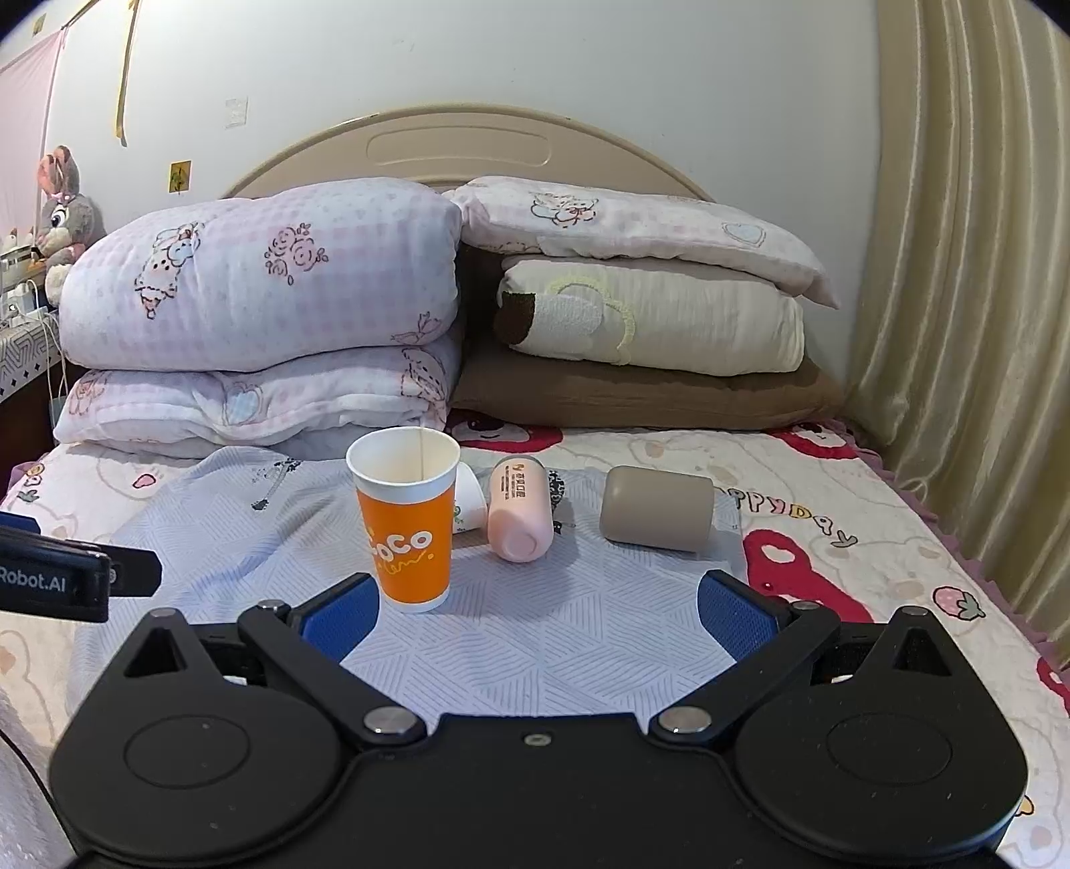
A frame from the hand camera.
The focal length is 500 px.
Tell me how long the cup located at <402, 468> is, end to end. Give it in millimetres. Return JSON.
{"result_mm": 142}
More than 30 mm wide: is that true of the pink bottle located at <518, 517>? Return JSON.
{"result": true}
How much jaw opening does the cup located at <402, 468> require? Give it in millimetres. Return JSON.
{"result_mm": 67}
